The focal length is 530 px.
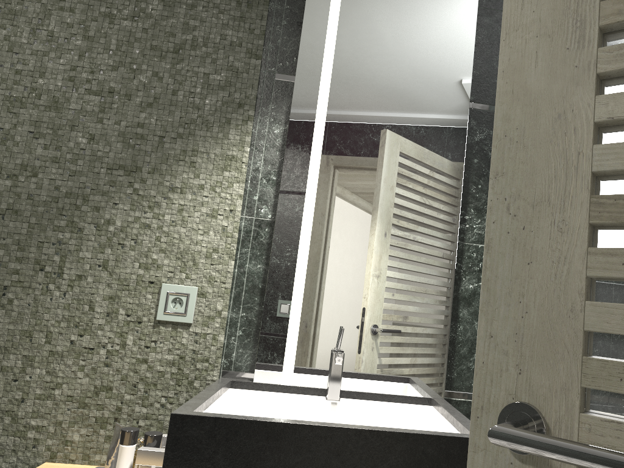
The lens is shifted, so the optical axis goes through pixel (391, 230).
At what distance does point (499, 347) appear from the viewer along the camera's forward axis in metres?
0.70

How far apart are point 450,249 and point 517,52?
4.18ft

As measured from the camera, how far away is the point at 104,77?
1.97 meters

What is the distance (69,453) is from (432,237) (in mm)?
1446

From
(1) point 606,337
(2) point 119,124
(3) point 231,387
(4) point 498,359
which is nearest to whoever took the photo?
(1) point 606,337

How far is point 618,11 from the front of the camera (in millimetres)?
685

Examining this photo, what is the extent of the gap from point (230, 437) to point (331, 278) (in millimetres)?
741

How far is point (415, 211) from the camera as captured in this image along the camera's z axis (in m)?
2.00

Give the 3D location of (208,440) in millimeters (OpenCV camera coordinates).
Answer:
(-438, 504, 1272)

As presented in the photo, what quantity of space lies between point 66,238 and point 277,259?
742 millimetres

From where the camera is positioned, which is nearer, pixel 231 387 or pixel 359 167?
pixel 231 387

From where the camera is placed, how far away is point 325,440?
4.28 feet

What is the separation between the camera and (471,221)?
6.78 ft

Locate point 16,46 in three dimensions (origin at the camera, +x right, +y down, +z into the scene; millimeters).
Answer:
(-1368, -669, 1943)

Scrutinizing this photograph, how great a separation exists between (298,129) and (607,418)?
1611mm

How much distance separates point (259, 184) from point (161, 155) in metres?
0.37

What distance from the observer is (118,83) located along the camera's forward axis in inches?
77.6

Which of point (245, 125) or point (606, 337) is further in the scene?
point (245, 125)

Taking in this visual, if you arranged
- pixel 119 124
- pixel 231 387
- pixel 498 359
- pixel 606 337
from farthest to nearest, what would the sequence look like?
pixel 119 124 → pixel 231 387 → pixel 498 359 → pixel 606 337

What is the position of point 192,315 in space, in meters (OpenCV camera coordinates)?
(-0.70, 0.30, 1.88)

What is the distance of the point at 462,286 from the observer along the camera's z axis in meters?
2.03

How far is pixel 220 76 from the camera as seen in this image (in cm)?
202

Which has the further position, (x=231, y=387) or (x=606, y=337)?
(x=231, y=387)
